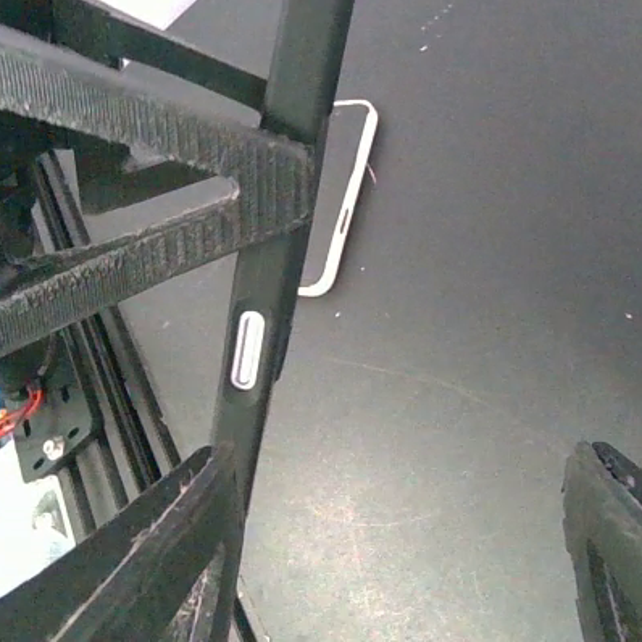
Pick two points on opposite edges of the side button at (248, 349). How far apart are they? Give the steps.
Actual size ≈ 1.6 cm
Edge pixels: (242, 389), (254, 311)
Size in the image = √((254 - 242)² + (389 - 311)²) = 79 px
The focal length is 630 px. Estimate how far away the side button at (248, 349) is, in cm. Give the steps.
Depth = focal length × actual size / size in the image = 630 × 1.6 / 79 = 12.8 cm
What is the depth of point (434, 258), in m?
0.40
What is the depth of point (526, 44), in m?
0.44
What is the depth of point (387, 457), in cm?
35.8
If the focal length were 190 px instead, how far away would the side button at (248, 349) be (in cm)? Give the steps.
Depth = focal length × actual size / size in the image = 190 × 1.6 / 79 = 3.8 cm
